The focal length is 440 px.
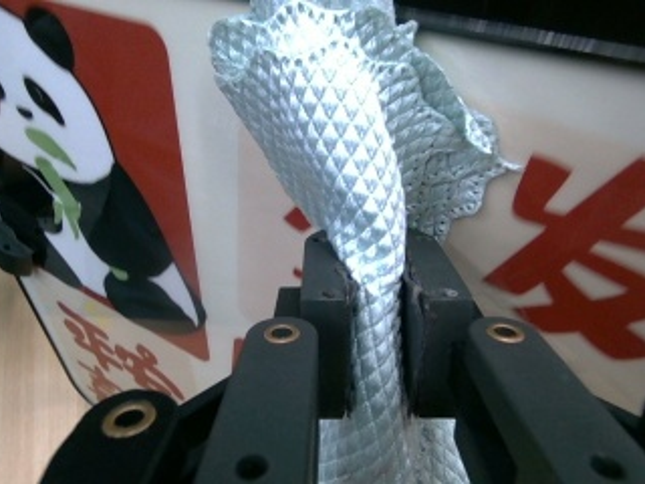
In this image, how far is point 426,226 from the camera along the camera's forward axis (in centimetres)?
9.3

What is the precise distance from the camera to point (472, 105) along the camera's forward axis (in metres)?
0.072

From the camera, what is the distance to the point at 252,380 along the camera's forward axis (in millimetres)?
60

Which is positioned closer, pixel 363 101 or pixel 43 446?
pixel 363 101

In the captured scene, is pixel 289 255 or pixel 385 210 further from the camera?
pixel 289 255

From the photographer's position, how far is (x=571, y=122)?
0.079 m

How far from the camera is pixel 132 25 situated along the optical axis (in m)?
0.115

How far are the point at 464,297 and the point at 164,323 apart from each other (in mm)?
162

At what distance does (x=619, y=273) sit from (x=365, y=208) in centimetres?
5.5

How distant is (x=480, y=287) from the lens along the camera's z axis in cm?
9.0

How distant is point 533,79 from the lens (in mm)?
79

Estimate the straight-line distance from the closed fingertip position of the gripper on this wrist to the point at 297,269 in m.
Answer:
0.026

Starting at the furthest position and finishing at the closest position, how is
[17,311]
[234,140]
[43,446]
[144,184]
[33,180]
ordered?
[17,311] > [43,446] > [33,180] > [144,184] > [234,140]

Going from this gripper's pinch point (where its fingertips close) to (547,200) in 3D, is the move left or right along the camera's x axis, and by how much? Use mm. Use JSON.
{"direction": "right", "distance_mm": 35}

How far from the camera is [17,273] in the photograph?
233 millimetres

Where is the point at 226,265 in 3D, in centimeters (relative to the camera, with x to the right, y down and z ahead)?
(-3.3, 0.8, 15.3)

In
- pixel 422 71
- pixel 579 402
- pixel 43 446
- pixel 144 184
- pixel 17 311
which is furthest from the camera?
pixel 17 311

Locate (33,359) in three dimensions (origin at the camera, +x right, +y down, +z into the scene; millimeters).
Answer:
(-245, 100, 375)

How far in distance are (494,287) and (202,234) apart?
0.098m

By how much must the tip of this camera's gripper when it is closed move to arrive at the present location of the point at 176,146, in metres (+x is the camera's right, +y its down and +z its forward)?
(-0.055, -0.035, 0.020)

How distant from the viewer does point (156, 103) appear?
127mm

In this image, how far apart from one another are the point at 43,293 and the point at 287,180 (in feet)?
0.756

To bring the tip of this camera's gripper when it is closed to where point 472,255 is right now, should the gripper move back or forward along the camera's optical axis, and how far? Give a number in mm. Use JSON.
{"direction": "back", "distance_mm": 25}

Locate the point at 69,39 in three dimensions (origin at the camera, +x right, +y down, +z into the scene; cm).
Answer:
(-7.5, -6.0, 13.0)

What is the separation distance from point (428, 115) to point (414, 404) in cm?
5.3

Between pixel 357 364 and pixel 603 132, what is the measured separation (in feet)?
0.203
